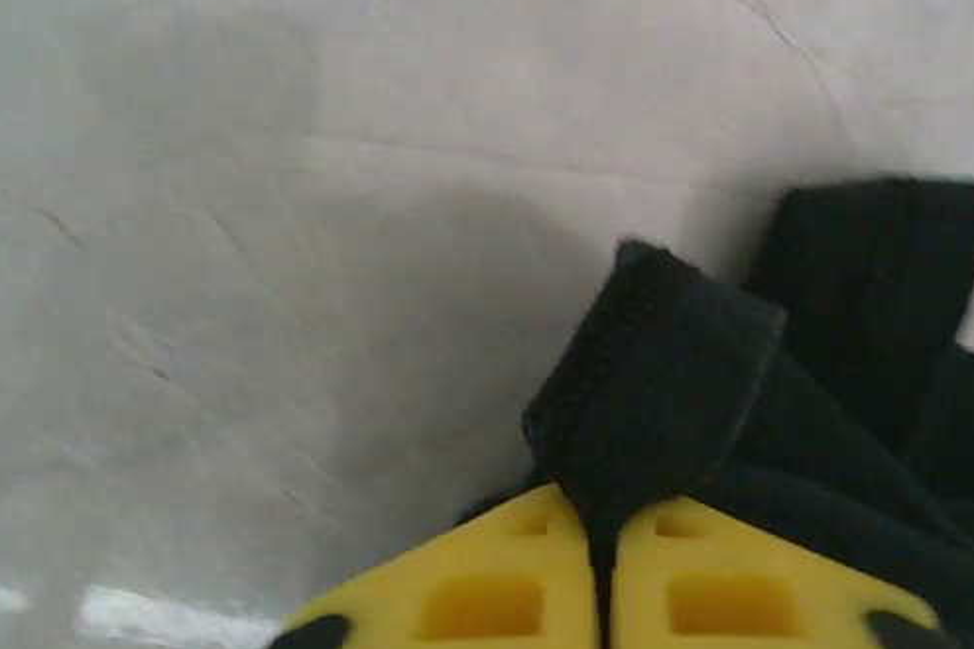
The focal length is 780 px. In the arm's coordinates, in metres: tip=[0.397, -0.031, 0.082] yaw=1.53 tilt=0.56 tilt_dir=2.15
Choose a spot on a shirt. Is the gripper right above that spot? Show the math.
Shirt: pixel (660, 376)
Going straight down, the gripper lands at: (455, 381)
Gap right in the image ≈ 0.004 m
Gap up in the image ≈ 0.020 m
Image right, in the arm's axes = (cos(yaw), sin(yaw)) = (cos(1.53), sin(1.53)) = (0.041, 0.999)
Image up, in the arm's axes = (-sin(yaw), cos(yaw)) = (-0.999, 0.041)
Move = gap right × image right + gap up × image up = 0.004 × (0.041, 0.999) + 0.020 × (-0.999, 0.041) = (-0.020, 0.005) m
New position = tip + move = (0.397, -0.031) + (-0.020, 0.005) = (0.377, -0.026) m
Length of the move = √((-0.020)² + 0.005²) = 0.021 m
Lined up (within 0.02 m)? 0.021 ≥ 0.02, so no
